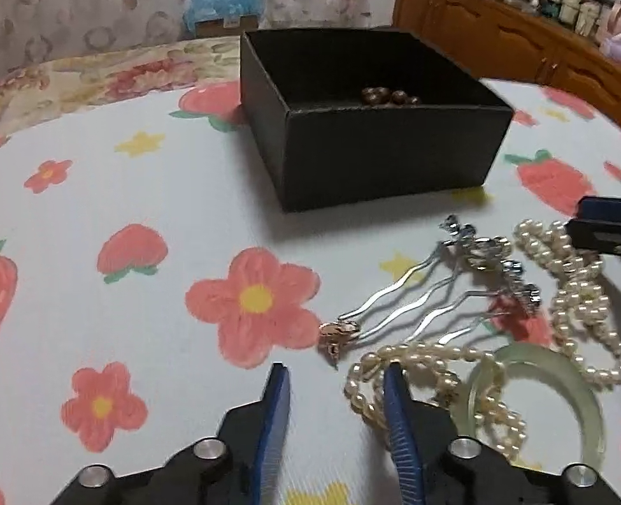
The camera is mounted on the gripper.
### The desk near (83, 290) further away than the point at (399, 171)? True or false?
False

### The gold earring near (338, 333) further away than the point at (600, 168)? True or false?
False

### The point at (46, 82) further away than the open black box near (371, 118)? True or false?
True

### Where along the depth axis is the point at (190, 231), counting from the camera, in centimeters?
Around 18.4 centimeters

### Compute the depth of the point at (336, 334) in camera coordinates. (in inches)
Around 5.9 inches

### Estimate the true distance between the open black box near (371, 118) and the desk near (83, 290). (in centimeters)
Around 15.0 centimeters

